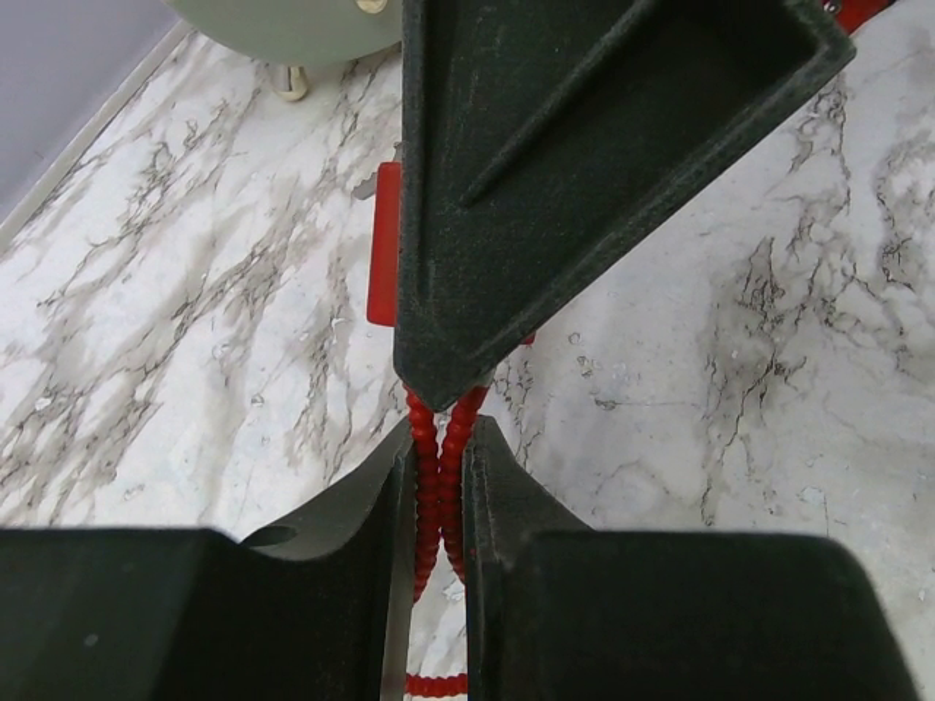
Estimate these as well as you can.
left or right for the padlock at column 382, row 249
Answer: The lateral correction needed for the padlock at column 382, row 249 is to the left.
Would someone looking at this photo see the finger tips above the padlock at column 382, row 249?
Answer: No.
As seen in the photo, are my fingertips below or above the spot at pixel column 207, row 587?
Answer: The fingertips appear above the spot at pixel column 207, row 587 in the photo.
